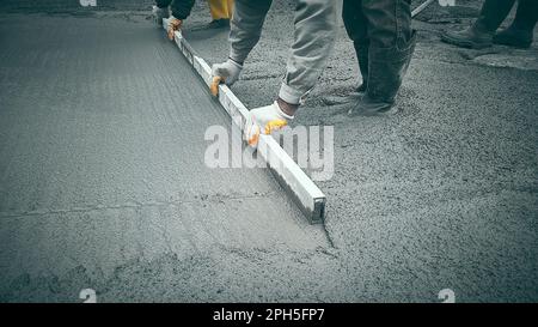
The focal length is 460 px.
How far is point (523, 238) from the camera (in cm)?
134.3
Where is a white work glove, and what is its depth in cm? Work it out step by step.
Pixel: (264, 122)
Edges: (244, 135), (282, 111)
Apparent size = sqrt((282 - 244)^2 + (135 - 111)^2) = 45 px
True size ≈ 17.0 cm
Distance = focal length * true size / apparent size = 460 * 17.0 / 45 = 173.8 cm
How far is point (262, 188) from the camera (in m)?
1.581
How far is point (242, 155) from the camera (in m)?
1.783
